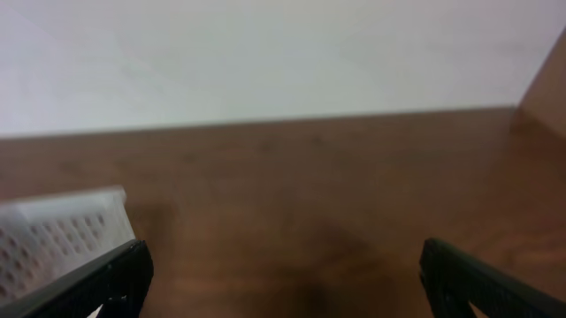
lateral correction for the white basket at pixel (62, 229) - left
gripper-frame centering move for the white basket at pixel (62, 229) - 24 centimeters left / 13 centimeters down
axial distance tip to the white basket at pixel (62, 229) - 17 centimeters
